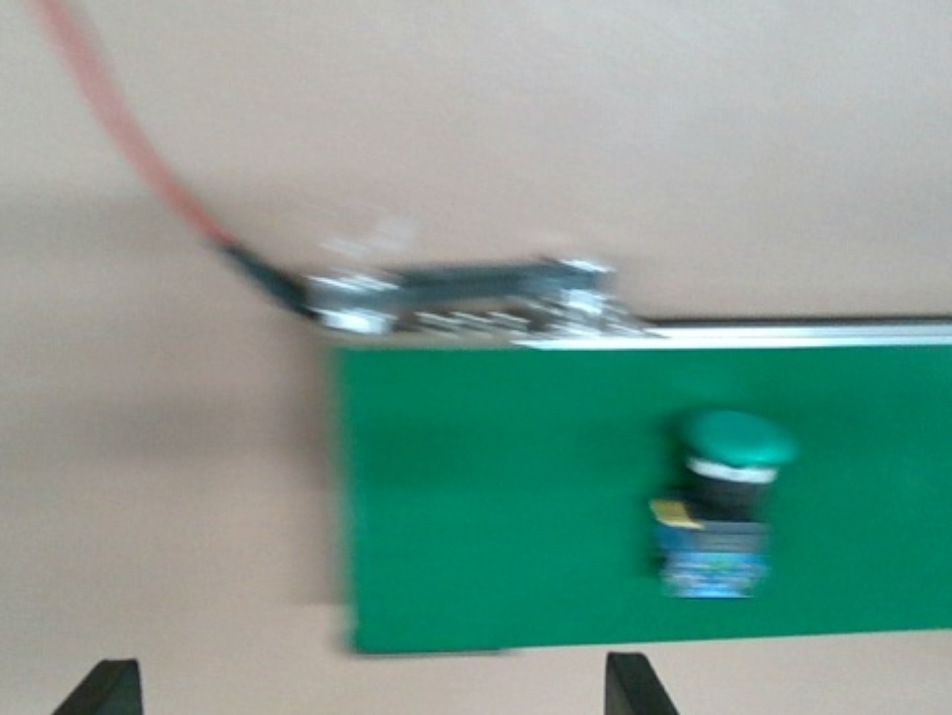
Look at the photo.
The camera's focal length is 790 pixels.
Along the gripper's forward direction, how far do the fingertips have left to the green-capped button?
Approx. 172 mm.
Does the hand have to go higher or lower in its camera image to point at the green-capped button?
Up.
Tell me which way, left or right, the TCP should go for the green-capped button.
Right.
